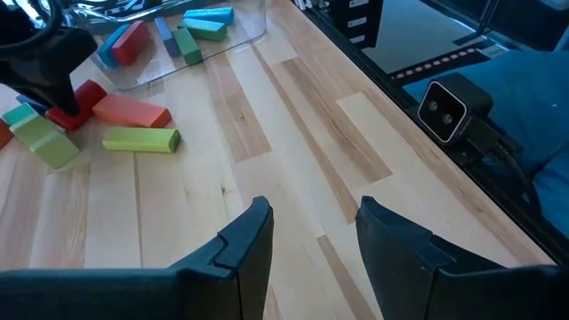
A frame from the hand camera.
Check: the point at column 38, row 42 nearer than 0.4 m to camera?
yes
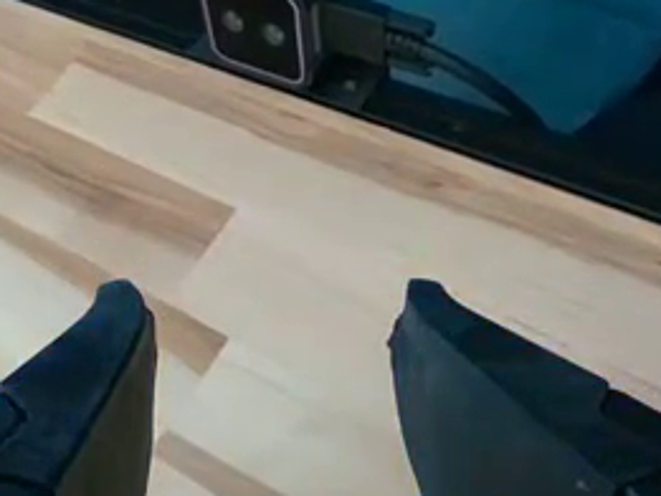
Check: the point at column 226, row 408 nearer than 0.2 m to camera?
no
